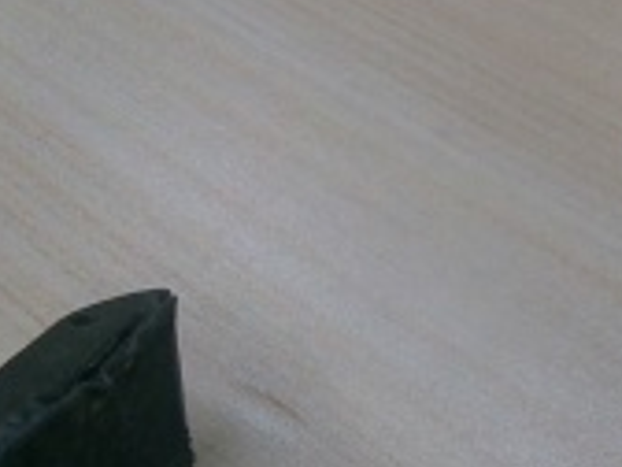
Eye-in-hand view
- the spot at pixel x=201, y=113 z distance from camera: 13 cm.
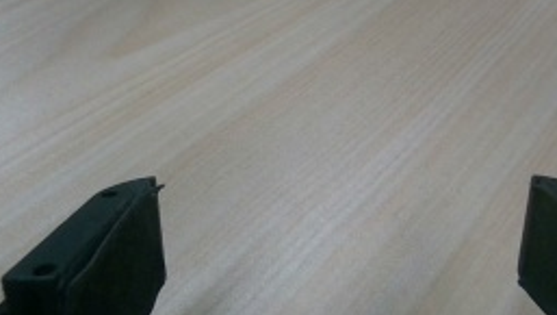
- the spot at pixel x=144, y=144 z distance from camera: 15 cm.
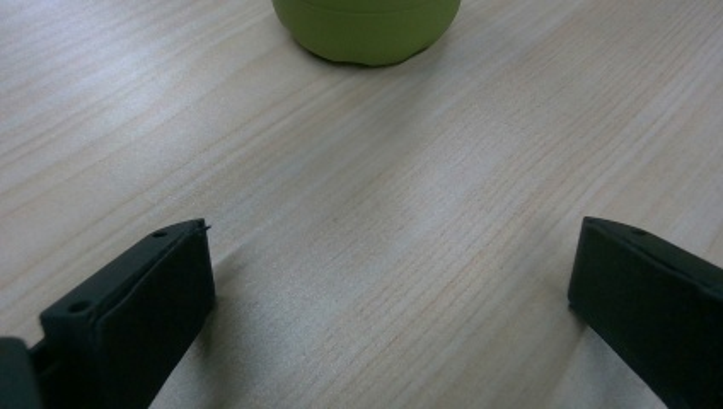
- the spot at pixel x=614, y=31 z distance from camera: 15 cm.
